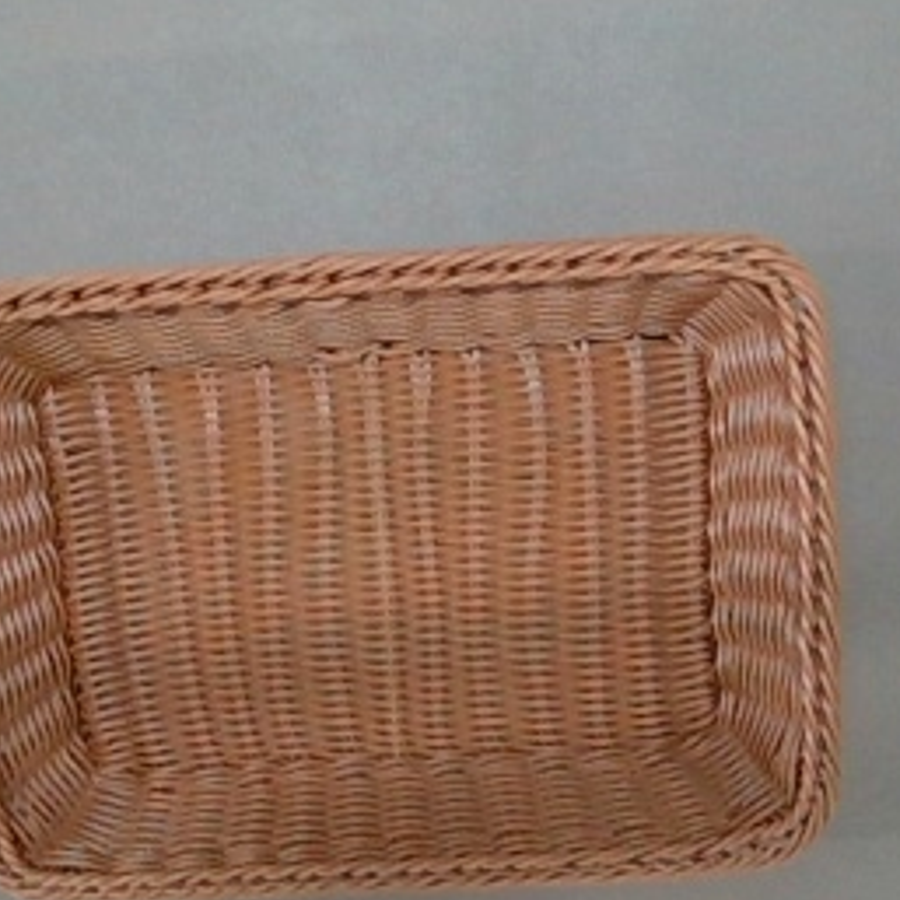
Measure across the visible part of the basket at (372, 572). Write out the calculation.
Physical size: about 24.0 cm
Opposite edges: (359, 258), (397, 884)
Apparent size = sqrt((397 - 359)^2 + (884 - 258)^2) = 627 px
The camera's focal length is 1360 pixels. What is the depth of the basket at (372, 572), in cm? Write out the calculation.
Depth = focal length * physical size / apparent size = 1360 * 24.0 / 627 = 52.1 cm
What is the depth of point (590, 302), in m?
0.519
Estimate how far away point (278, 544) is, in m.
0.570
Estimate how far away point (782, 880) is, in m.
0.583
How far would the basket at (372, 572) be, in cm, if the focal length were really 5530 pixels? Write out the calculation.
Depth = focal length * physical size / apparent size = 5530 * 24.0 / 627 = 211.7 cm
